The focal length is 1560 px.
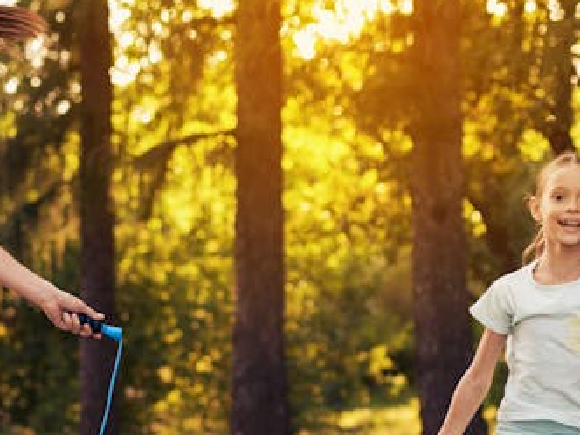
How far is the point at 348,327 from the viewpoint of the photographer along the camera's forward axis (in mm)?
28682

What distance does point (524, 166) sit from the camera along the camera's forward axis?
2124cm

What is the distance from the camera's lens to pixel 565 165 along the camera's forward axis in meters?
5.44

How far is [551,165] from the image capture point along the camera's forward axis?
5.58 m

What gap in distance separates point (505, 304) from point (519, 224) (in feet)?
54.3

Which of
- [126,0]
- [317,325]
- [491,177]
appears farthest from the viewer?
[317,325]

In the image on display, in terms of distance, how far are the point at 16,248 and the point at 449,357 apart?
672cm

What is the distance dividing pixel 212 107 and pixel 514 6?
12407 millimetres

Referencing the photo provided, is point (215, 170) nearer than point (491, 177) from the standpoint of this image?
Yes

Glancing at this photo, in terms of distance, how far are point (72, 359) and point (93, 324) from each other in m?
24.3

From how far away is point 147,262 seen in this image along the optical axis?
91.6ft

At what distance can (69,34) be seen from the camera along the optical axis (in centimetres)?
1890

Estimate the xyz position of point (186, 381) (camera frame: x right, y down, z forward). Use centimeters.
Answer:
(-191, 301, 2839)

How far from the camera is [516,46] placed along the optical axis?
46.0ft

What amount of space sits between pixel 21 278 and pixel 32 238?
14728 millimetres

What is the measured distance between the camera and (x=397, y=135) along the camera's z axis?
1961 centimetres

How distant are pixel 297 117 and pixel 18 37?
1593cm

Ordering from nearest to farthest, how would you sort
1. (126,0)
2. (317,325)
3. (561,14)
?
(561,14) → (126,0) → (317,325)

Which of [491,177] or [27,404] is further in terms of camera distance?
[27,404]

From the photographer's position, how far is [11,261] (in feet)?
17.2

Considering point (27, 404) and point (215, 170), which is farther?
point (27, 404)

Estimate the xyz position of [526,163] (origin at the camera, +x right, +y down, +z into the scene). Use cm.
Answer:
(324, -73, 2156)

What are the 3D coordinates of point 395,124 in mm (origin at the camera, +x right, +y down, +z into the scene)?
(1160, -1012, 17282)
